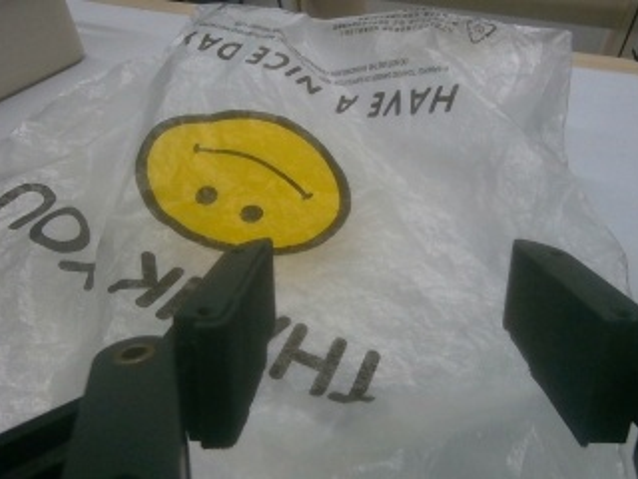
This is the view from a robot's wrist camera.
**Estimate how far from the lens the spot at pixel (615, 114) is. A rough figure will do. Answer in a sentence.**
From the lens, the spot at pixel (615, 114) is about 32 centimeters away.

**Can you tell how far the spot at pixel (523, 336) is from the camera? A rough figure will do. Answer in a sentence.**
The spot at pixel (523, 336) appears at a camera distance of 9 centimeters.

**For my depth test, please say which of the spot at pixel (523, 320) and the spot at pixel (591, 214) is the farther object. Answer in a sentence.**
In this photo, of the spot at pixel (523, 320) and the spot at pixel (591, 214), the more distant one is the spot at pixel (591, 214).

